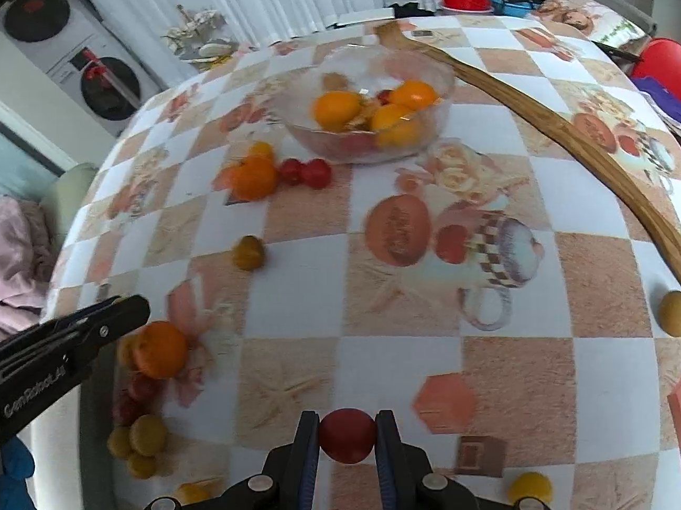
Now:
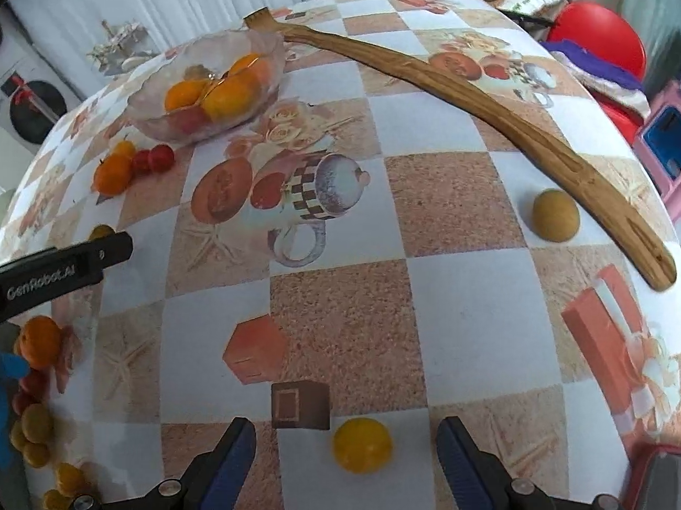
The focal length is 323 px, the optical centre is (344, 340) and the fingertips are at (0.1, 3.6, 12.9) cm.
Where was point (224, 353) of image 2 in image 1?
[413, 402]
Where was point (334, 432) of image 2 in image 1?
[510, 481]
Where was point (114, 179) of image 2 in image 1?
[257, 185]
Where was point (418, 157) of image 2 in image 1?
[580, 237]
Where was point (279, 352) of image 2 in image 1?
[467, 409]
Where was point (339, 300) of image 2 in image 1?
[521, 368]
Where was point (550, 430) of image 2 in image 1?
[644, 486]
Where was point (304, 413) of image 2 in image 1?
[484, 464]
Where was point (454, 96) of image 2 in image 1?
[602, 172]
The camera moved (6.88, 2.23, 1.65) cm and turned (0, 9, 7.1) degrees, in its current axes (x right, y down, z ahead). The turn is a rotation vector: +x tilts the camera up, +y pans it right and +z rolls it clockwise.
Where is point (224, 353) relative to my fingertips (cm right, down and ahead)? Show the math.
Match in image 1: (413, 402)
Lens distortion: small
Without the rotation = (413, 402) rotated by (0, -9, -7.1) degrees = (368, 395)
Shift in x = 368 − 224 = 144 px
Pixels from centre = 368 − 344 = 24 px
Depth = (focal length × move right − pixels from centre × move ahead) / shift = (323 × 6.88 − 24 × 1.65) / 144 = (2222.24 − 39.6) / 144 = 2182.64 / 144 = 15.2 cm
Right of the camera ≈ -5.9 cm
Down from the camera ≈ 0.6 cm
From the fingertips = (right, down, depth) − fingertips = (-5.9, 0.6, 15.2) − (0.1, 3.6, 12.9) = (-6.0, -3.0, 2.3) cm
Between the fingers? no
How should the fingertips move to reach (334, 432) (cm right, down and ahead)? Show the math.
Match in image 1: (510, 481)
Lens distortion: too large to triangulate
Depth ≈ 12.9 cm
Right of the camera = (x − centre x) × depth / focal length = (334 − 344) × 12.9 / 323 = -0.4 cm
Down from the camera = (y − centre y) × depth / focal length = (432 − 340) × 12.9 / 323 = 3.7 cm
From the fingertips = (right, down, depth) − fingertips = (-0.4, 3.7, 12.9) − (0.1, 3.6, 12.9) = (-0.5, 0.1, 0.0) cm
Between the fingers? yes
